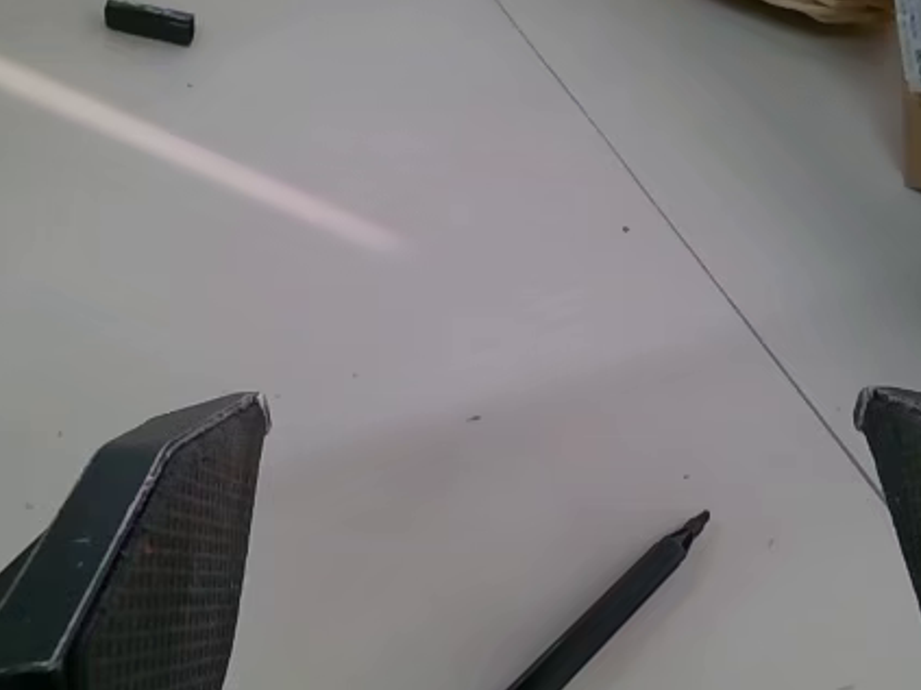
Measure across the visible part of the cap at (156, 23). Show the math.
Real size ≈ 3.3 cm
Opposite edges: (105, 13), (195, 31)
Size in pixels = √((195 − 105)² + (31 − 13)²) = 92 px
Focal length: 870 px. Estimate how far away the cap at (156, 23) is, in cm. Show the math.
Depth = focal length × real size / size in pixels = 870 × 3.3 / 92 = 31.2 cm
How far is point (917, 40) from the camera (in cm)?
36.3
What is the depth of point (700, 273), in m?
0.32
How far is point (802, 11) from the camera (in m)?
0.43
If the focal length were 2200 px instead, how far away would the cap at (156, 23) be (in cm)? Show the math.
Depth = focal length × real size / size in pixels = 2200 × 3.3 / 92 = 78.9 cm
